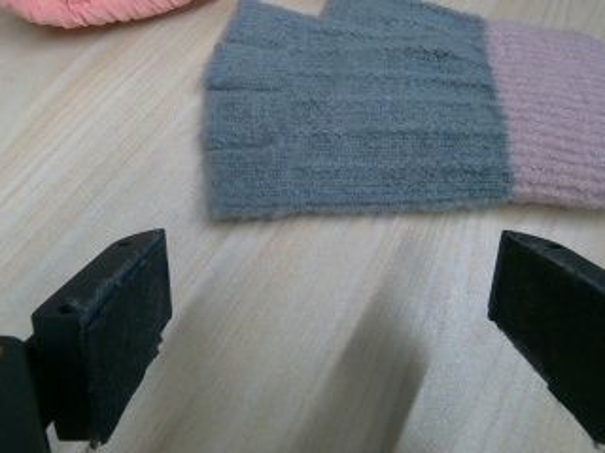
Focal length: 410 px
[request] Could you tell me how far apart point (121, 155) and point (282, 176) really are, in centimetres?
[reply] about 5.2 centimetres
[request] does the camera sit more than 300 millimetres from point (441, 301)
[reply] nope
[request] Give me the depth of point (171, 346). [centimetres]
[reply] about 10.8 centimetres
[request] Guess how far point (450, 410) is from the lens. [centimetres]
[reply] about 11.3 centimetres
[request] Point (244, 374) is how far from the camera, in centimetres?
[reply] about 10.8 centimetres
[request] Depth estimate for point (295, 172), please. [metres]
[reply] about 0.134 metres
